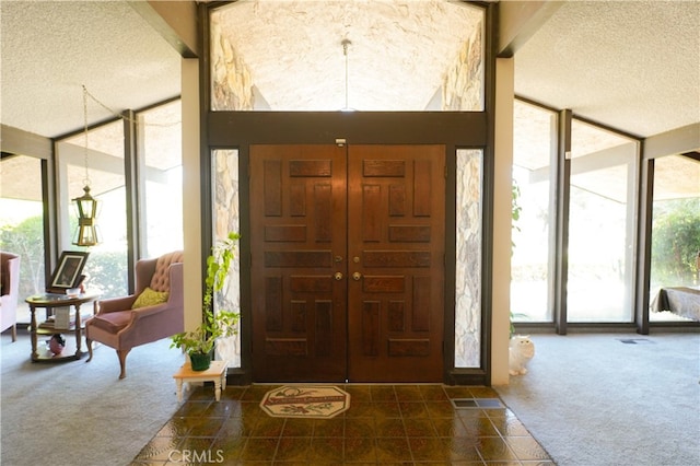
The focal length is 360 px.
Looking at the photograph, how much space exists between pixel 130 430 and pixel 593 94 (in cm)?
515

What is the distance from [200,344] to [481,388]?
2311 mm

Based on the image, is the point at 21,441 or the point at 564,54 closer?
the point at 21,441

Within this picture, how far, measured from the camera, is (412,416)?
2.59 m

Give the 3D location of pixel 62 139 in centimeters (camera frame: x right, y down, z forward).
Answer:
(-367, -120, 461)

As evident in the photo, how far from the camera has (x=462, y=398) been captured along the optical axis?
9.30 ft

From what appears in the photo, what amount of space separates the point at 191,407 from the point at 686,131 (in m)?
5.57

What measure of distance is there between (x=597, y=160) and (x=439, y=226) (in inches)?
117

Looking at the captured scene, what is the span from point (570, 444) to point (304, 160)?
2727 millimetres

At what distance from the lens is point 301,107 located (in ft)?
14.7

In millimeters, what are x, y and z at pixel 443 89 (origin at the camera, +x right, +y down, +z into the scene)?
(1011, -1555, 3896)

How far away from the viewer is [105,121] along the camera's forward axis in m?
4.54

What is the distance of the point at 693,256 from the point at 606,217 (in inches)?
50.1

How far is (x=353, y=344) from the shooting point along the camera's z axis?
307 cm

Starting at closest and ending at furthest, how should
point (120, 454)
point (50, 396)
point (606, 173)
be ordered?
point (120, 454), point (50, 396), point (606, 173)

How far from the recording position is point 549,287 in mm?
4555

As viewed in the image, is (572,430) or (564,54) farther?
(564,54)

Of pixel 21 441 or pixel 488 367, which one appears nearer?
pixel 21 441

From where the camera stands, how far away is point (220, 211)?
124 inches

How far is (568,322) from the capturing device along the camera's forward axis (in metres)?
4.56

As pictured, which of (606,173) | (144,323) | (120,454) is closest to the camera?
(120,454)

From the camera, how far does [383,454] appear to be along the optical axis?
7.14 feet

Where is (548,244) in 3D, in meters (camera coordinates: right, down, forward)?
(2.50, 0.14, 4.54)
